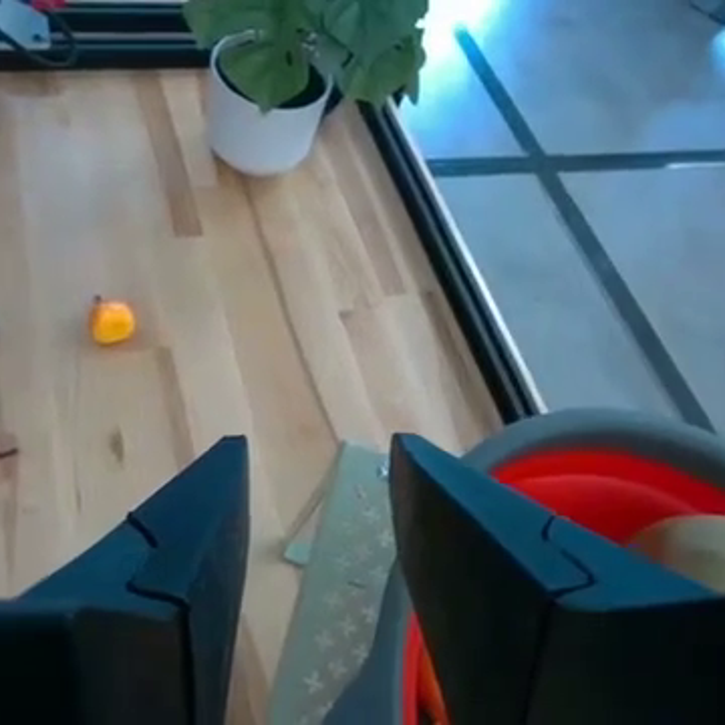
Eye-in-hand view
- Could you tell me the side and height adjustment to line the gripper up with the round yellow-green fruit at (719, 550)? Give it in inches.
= right: 5.2 and down: 2.9
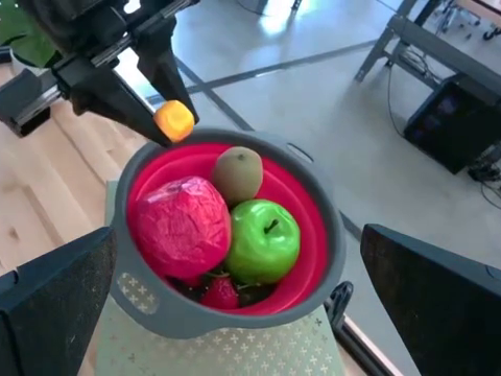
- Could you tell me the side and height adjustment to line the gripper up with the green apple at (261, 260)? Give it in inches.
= right: 1.0 and down: 4.0
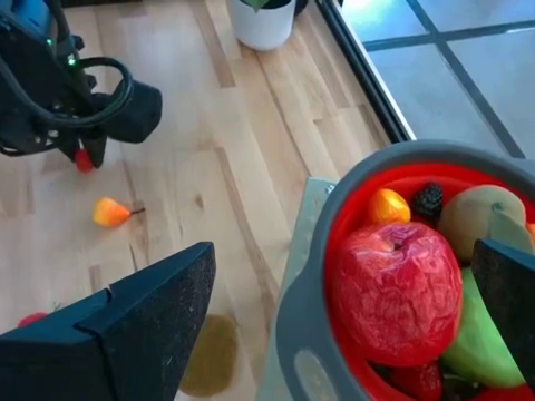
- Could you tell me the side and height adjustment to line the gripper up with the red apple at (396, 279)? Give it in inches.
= right: 1.1 and down: 1.7
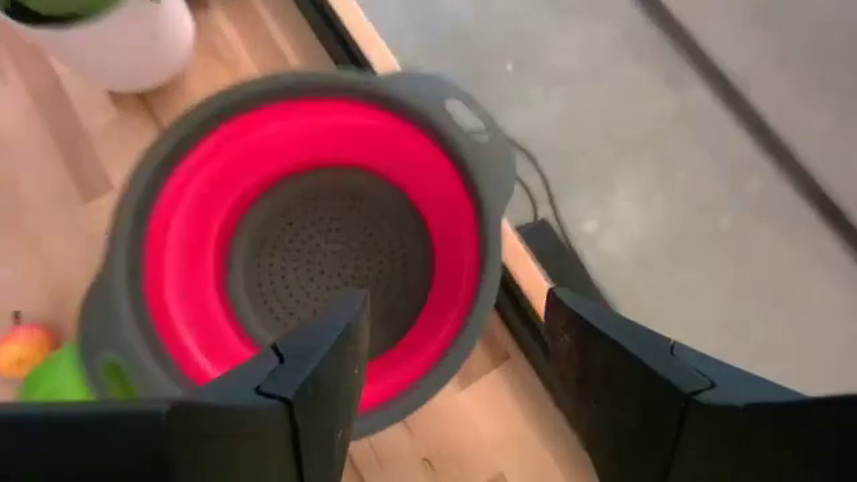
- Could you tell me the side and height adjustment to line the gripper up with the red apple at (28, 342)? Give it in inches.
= left: 9.7 and down: 3.6
